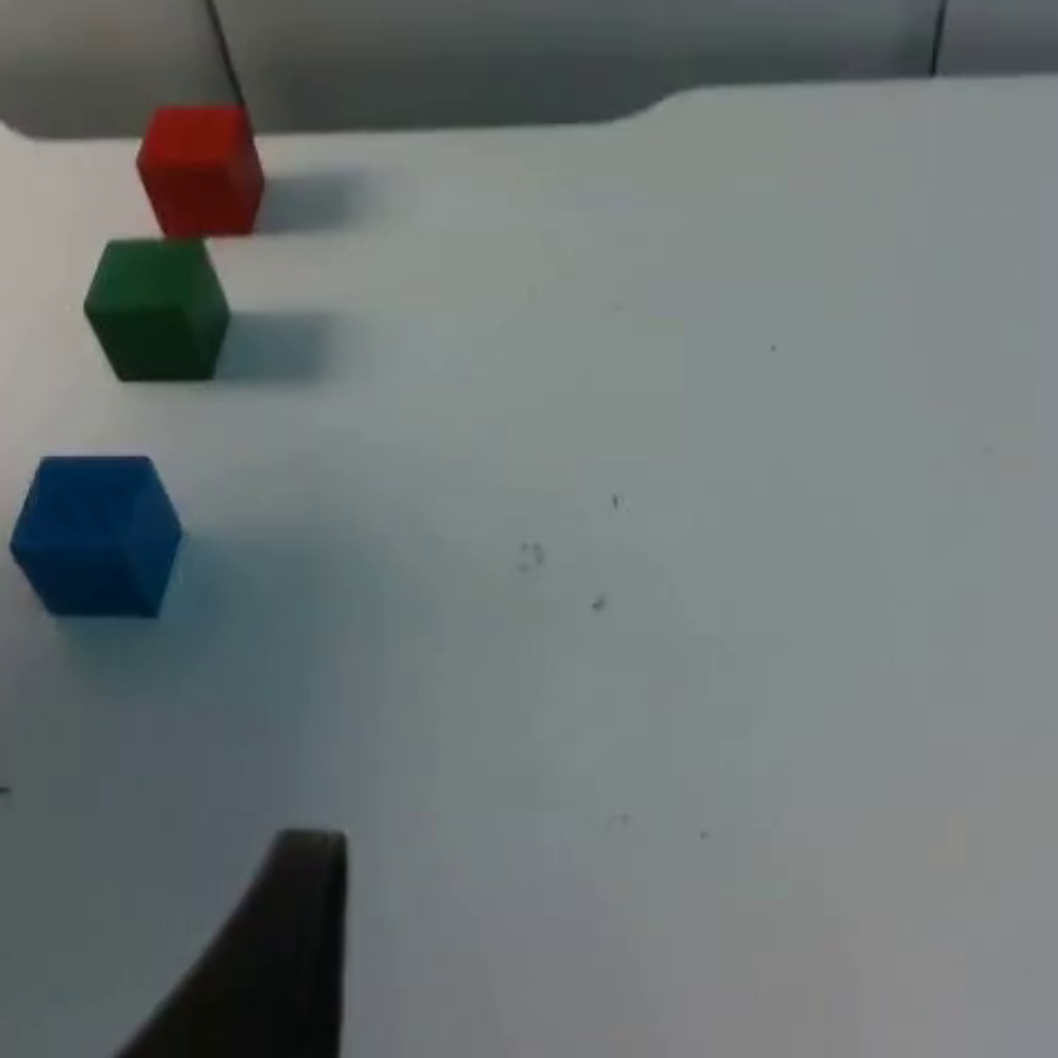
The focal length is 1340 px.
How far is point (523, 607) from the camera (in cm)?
55.2
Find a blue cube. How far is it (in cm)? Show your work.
Location: (93, 534)
Opposite edges: (12, 536), (181, 536)
Apparent span = 181 − 12 = 169 px
Physical span ≈ 7.5 cm
Distance from the camera = focal length × physical span ÷ apparent span = 1340 × 7.5 ÷ 169 = 59.5 cm
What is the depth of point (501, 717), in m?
0.52
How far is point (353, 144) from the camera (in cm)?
76.4
